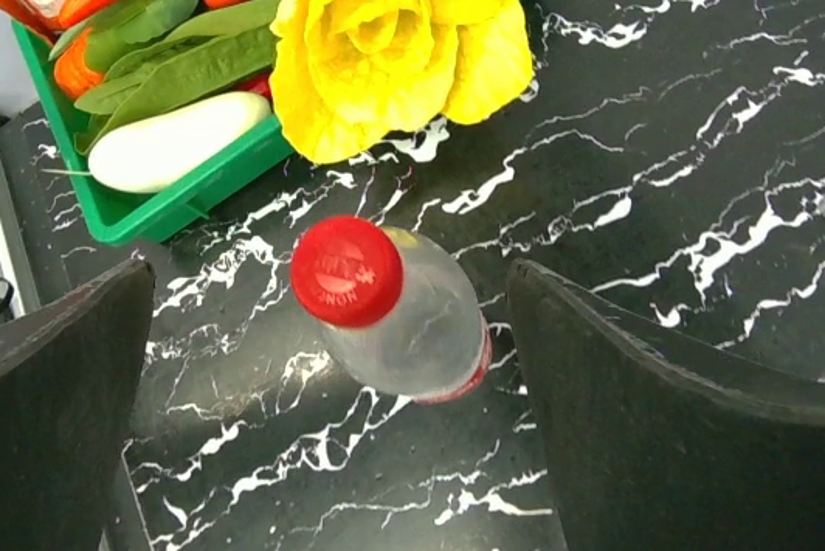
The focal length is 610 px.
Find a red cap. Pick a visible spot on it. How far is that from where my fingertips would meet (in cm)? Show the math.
Where the fingertips would meet: at (332, 278), depth ≈ 14.9 cm
Red cap: at (345, 261), depth ≈ 16.9 cm
Ahead = object depth - fingertip depth = 16.9 - 14.9 = 2.0 cm
Right of the fingertips ≈ 0.3 cm
Down from the fingertips ≈ -0.2 cm
Distance = sqrt(ahead^2 + right^2 + down^2) = sqrt(2.0^2 + 0.3^2 + (-0.2)^2) = 2.0 cm
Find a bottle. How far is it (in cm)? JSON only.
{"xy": [393, 301], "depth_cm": 17.1}
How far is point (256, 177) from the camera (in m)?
0.455
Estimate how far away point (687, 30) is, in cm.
39.7
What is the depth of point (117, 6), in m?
0.441
